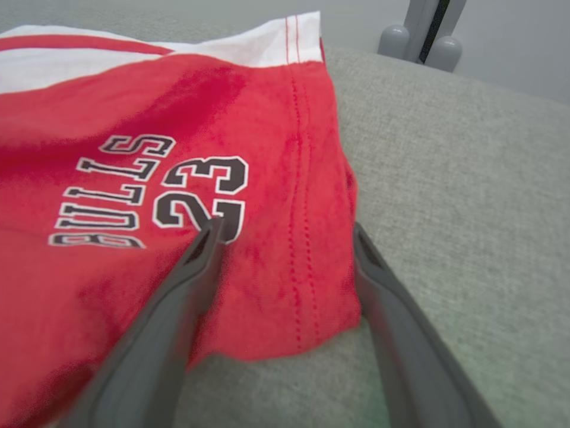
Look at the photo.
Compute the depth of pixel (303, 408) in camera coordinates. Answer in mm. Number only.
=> 83
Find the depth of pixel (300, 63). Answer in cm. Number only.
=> 15.1
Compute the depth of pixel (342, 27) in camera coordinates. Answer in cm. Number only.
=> 41.7
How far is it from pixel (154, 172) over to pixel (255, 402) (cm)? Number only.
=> 9.0
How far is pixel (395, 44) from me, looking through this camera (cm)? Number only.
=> 40.7
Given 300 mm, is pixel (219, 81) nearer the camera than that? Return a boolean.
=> true
